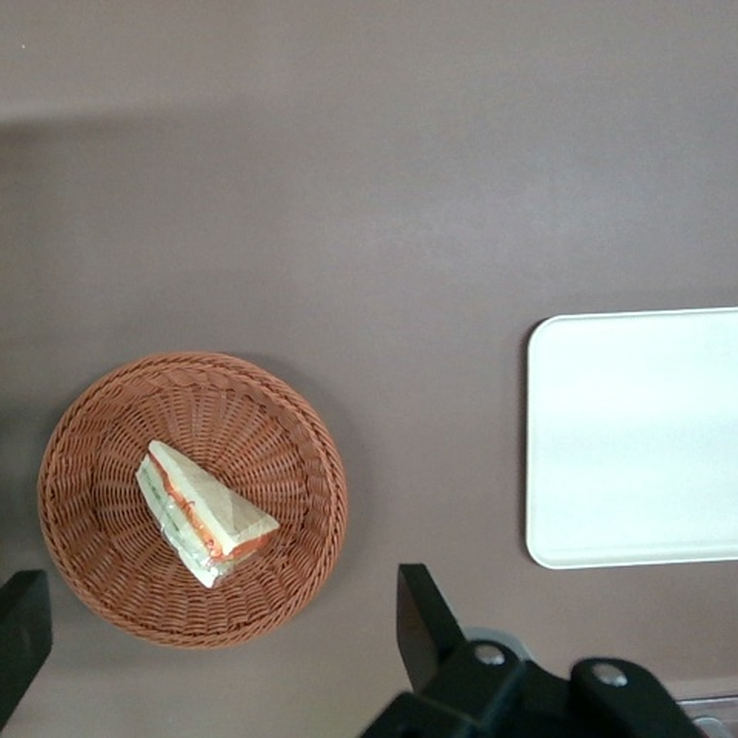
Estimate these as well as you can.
Is the round reddish-brown wicker basket more than 20 centimetres wide, edge to edge? Answer yes or no.
Answer: Yes.
How far is it from the cream-beige tray @ (658, 437) over to the round reddish-brown wicker basket @ (97, 448)? Report lengths in centimetres.
Answer: 57.0 centimetres.
Can you see whether the round reddish-brown wicker basket or the sandwich is farther from the camera?
Answer: The round reddish-brown wicker basket.
